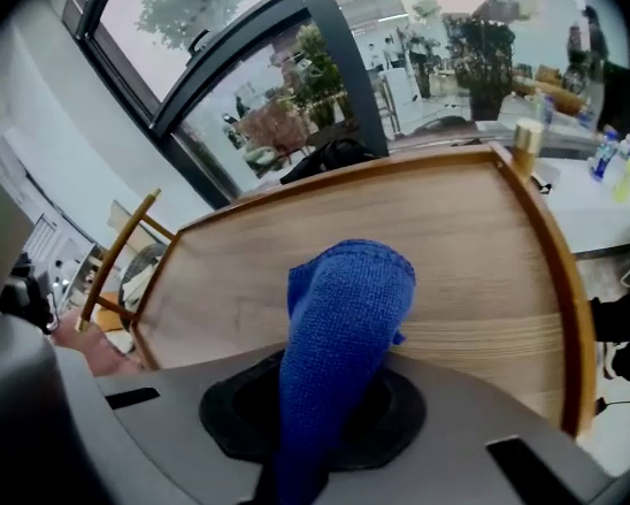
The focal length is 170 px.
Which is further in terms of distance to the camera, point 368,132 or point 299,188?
point 368,132

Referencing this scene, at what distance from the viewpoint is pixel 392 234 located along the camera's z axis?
12.8 cm

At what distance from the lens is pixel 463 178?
0.390 feet

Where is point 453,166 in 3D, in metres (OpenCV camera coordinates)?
(0.132, -0.084, 0.131)

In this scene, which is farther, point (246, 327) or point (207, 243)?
point (207, 243)

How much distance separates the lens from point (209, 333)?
0.546 ft

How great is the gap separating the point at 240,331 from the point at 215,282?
9.6cm

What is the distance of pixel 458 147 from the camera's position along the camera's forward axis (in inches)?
5.06

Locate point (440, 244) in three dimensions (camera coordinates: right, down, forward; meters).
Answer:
(0.086, -0.006, 0.104)

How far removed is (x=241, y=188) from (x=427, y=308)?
128.0 cm

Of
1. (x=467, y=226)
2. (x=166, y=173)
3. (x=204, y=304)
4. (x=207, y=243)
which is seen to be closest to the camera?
(x=467, y=226)

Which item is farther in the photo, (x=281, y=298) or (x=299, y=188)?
(x=299, y=188)

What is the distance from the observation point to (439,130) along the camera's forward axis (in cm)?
52.9

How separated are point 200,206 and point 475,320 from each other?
112.5cm

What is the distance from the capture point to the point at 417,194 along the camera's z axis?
13.6 centimetres

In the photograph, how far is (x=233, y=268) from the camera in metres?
0.207

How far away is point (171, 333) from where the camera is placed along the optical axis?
204mm

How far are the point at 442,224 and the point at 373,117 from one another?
20.50 inches

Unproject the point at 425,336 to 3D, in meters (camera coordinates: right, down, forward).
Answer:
(0.061, 0.046, 0.081)

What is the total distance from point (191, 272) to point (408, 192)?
33.6 cm

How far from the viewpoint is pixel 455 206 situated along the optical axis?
0.366ft

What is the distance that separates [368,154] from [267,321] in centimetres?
58.3

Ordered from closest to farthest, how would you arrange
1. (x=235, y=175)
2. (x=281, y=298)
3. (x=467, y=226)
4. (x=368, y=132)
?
(x=467, y=226)
(x=281, y=298)
(x=368, y=132)
(x=235, y=175)
